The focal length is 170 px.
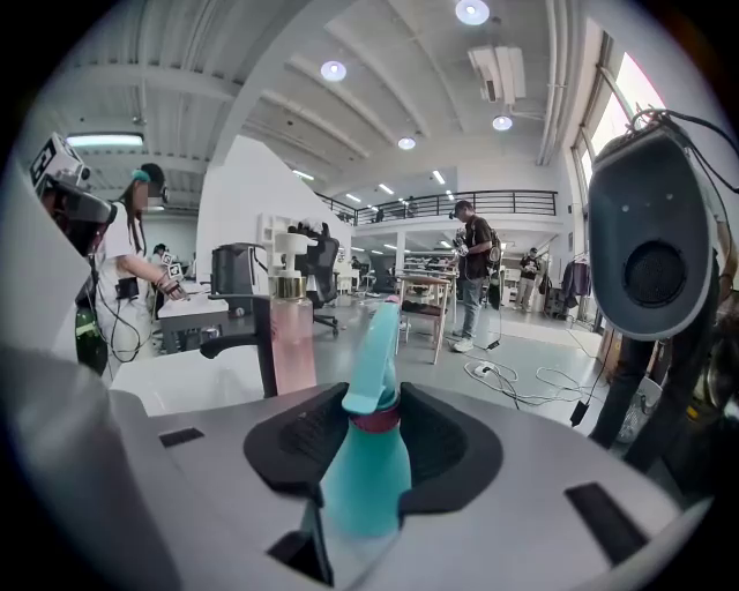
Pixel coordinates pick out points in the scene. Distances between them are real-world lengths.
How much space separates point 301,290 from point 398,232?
738.1cm

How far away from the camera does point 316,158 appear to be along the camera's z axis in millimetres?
7140

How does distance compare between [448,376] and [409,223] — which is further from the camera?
[409,223]

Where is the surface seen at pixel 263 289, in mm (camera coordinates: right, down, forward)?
(-1837, -131, 2660)

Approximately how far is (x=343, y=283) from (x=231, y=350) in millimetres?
5080

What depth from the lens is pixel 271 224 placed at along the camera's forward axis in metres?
3.634

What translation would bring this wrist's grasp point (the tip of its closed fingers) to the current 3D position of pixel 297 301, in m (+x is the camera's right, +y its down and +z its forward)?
(-0.083, -0.047, 0.090)

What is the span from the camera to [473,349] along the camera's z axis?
1.737 metres

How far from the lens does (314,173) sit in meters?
7.729

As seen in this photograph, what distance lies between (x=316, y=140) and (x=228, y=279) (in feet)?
24.649

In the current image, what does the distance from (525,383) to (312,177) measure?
10702 mm

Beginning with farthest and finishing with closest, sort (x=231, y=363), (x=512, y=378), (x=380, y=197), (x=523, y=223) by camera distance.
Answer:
(x=380, y=197), (x=523, y=223), (x=512, y=378), (x=231, y=363)

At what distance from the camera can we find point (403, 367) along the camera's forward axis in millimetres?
1371

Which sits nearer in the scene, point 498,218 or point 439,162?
point 498,218

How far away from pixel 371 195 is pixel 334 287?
790.2 cm

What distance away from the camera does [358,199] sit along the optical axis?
28.024 ft

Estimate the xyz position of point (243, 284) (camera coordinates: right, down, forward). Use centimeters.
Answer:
(-201.0, -19.2, 234.0)

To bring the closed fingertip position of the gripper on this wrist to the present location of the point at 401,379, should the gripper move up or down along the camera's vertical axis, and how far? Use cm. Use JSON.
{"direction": "down", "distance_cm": 55.0}

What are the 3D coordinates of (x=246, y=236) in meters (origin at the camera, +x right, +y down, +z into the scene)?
(-2.847, -1.367, 3.320)

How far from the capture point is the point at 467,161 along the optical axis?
505.8cm

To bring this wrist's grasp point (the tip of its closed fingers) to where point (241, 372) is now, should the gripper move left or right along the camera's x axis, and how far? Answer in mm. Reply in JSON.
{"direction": "left", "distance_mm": 293}

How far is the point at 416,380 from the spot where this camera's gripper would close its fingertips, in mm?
1267

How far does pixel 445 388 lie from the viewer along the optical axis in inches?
43.01

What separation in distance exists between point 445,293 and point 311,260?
1310mm

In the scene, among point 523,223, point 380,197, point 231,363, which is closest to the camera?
point 231,363

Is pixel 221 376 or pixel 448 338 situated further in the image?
pixel 448 338

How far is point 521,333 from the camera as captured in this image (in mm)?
2266
